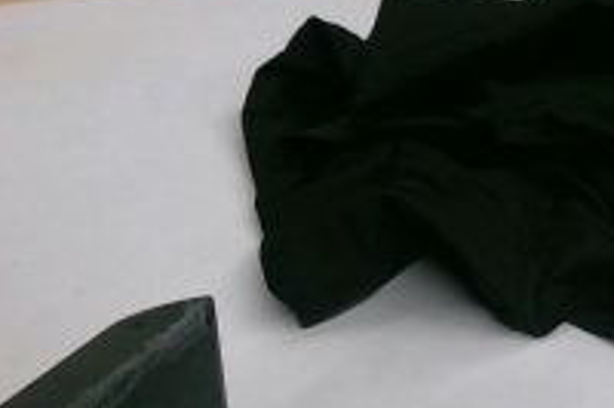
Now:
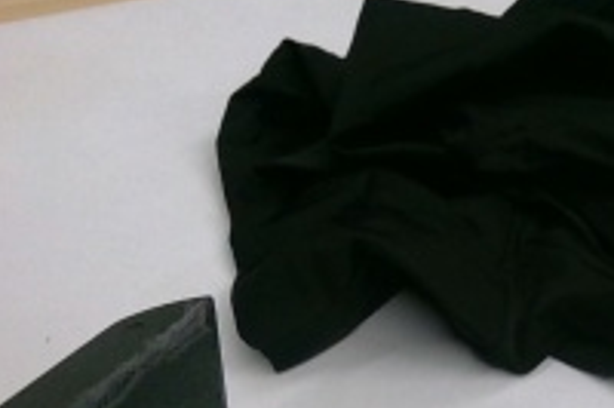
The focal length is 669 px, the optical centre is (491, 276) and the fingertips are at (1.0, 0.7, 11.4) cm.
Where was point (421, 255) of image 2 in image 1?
[447, 214]
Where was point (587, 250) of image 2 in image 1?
[603, 220]
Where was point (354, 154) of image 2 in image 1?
[378, 126]
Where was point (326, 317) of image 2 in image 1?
[353, 274]
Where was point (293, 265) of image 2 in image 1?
[322, 222]
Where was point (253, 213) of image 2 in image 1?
[277, 180]
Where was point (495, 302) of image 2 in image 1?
[515, 266]
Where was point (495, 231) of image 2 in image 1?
[514, 202]
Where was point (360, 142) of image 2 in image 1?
[384, 115]
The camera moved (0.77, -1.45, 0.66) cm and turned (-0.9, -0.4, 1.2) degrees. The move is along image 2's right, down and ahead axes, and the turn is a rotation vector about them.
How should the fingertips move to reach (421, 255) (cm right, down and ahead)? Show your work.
Match in image 1: (447, 214)
Lens distortion: small
Without the rotation = (447, 214) rotated by (0.9, 0.4, -1.2) degrees = (450, 204)
Shift in y = 204 − 255 = -51 px
Pixels from centre = 204 − 276 = -72 px
Depth = (focal length × move down − pixels from centre × move ahead) ÷ shift = (669 × (-1.45) − (-72) × 0.66) ÷ (-51) = (-970.05 − (-47.52)) ÷ (-51) = -922.53 ÷ (-51) = 18.1 cm
Right of the camera = (x − centre x) × depth ÷ focal length = (421 − 491) × 18.1 ÷ 669 = -1.9 cm
Down from the camera = (y − centre y) × depth ÷ focal length = (255 − 276) × 18.1 ÷ 669 = -0.6 cm
From the fingertips = (right, down, depth) − fingertips = (-1.9, -0.6, 18.1) − (1.0, 0.7, 11.4) = (-2.9, -1.3, 6.7) cm
Would the fingertips close on that exact spot? no
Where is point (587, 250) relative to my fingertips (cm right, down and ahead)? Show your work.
Match in image 1: (603, 220)
Lens distortion: small
Without the rotation = (603, 220) rotated by (0.9, 0.4, -1.2) degrees = (607, 207)
Shift in y = 207 − 250 = -43 px
Pixels from centre = 207 − 276 = -69 px
Depth = (focal length × move down − pixels from centre × move ahead) ÷ shift = (669 × (-1.45) − (-69) × 0.66) ÷ (-43) = (-970.05 − (-45.54)) ÷ (-43) = -924.51 ÷ (-43) = 21.5 cm
Right of the camera = (x − centre x) × depth ÷ focal length = (587 − 491) × 21.5 ÷ 669 = 3.1 cm
Down from the camera = (y − centre y) × depth ÷ focal length = (250 − 276) × 21.5 ÷ 669 = -0.8 cm
From the fingertips = (right, down, depth) − fingertips = (3.1, -0.8, 21.5) − (1.0, 0.7, 11.4) = (2.1, -1.5, 10.1) cm
Would the fingertips close on that exact spot? no
